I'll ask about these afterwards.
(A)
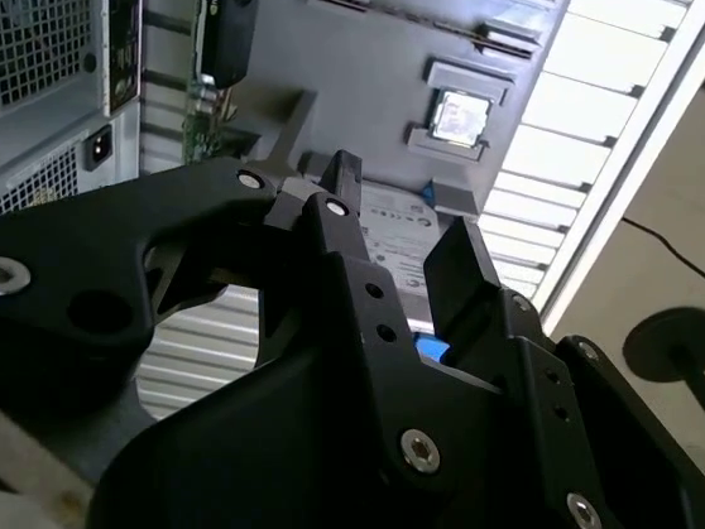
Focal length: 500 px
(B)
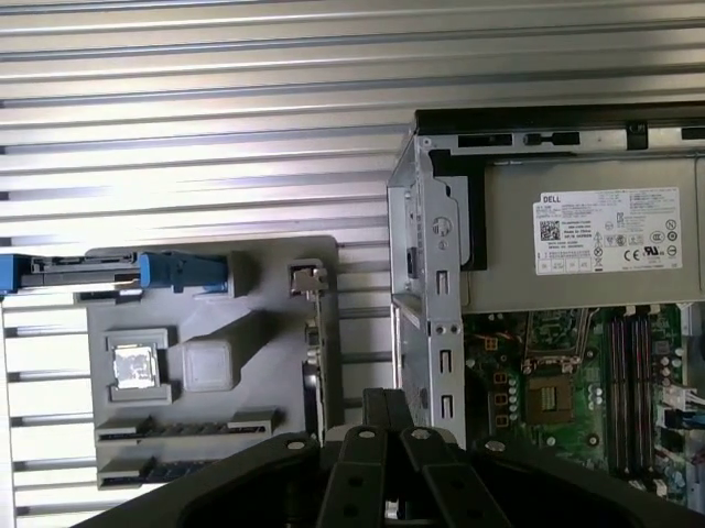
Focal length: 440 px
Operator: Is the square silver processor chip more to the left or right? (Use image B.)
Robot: left
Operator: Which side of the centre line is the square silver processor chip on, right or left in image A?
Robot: right
